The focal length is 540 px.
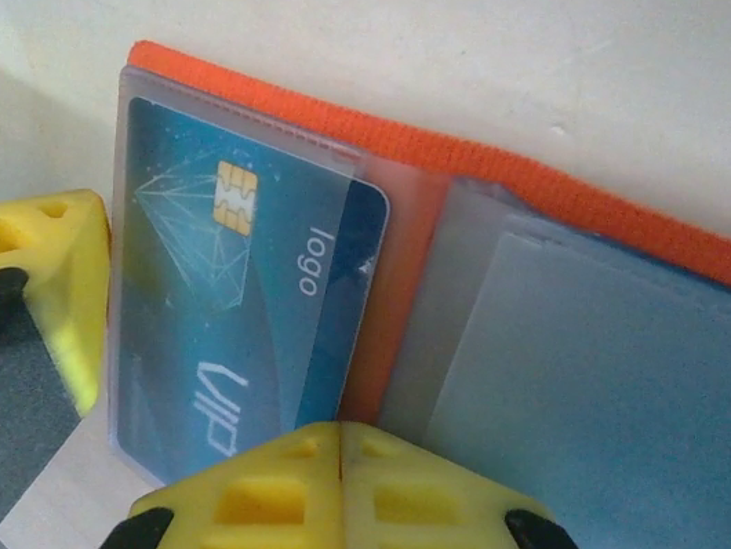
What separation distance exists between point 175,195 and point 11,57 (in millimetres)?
65

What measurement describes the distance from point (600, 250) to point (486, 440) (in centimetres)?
3.5

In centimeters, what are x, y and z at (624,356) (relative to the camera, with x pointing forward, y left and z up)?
(7.4, -3.4, -1.1)

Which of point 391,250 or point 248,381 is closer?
point 391,250

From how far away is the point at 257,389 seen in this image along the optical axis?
0.10m

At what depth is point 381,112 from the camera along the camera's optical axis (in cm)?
8.2

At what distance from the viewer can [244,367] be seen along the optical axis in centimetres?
10.3

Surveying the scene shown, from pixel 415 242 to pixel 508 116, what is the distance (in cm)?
2.1

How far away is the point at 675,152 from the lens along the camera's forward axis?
6.6cm

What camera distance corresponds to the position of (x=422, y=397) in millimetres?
88

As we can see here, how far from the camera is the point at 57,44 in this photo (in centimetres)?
11.2

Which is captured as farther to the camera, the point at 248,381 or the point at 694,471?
the point at 248,381

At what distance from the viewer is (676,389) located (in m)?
0.07

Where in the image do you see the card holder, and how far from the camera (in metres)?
(473,166), 0.075 metres

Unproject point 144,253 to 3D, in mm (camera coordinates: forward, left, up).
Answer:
(107, 45, 4)

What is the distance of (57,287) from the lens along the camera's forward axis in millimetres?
80
